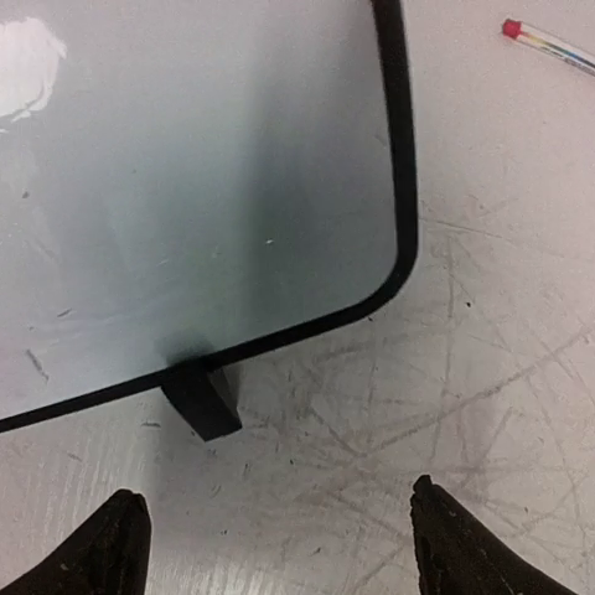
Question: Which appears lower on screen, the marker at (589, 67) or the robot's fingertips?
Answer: the robot's fingertips

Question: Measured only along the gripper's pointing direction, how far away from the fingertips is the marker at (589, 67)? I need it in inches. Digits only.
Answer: 5.8

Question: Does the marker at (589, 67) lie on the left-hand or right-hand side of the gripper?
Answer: right

